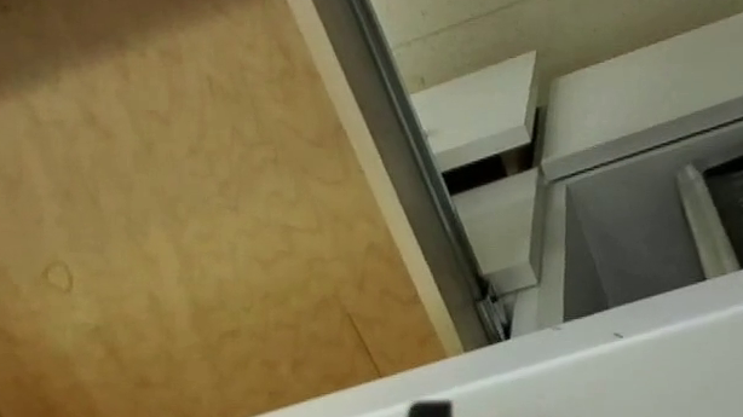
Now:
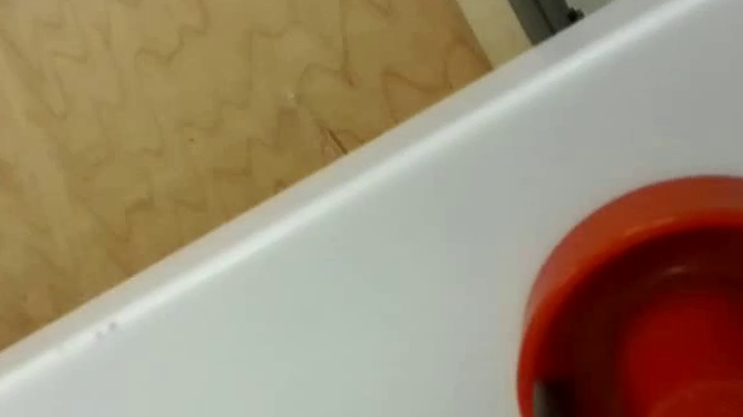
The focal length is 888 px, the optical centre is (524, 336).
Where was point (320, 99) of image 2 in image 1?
[344, 297]
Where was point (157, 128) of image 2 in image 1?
[250, 296]
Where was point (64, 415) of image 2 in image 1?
out of view
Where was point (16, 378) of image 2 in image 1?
out of view
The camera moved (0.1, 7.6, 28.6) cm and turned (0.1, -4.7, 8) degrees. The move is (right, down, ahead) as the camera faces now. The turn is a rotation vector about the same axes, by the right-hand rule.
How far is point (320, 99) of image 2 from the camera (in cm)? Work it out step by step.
Match in image 1: (344, 297)
Lens distortion: small
With the camera's turn undone = (344, 297) rotated by (-0.1, 4.7, -8) degrees = (415, 319)
Disparity in y = 319 − 99 = 220 px
Pixels from centre = 319 − 336 = -17 px
Depth = (focal length × move down − pixels from centre × move ahead) ÷ disparity = (888 × 7.6 − (-17) × 28.6) ÷ 220 = (6748.8 − (-486.2)) ÷ 220 = 7235 ÷ 220 = 32.9 cm
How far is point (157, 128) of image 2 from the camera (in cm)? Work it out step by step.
Match in image 1: (250, 296)
Lens distortion: small
With the camera's turn undone = (250, 296) rotated by (-0.1, 4.7, -8) degrees = (325, 331)
Disparity in y = 331 − 128 = 203 px
Pixels from centre = 331 − 336 = -5 px
Depth = (focal length × move down − pixels from centre × move ahead) ÷ disparity = (888 × 7.6 − (-5) × 28.6) ÷ 203 = (6748.8 − (-143)) ÷ 203 = 6891.8 ÷ 203 = 33.9 cm
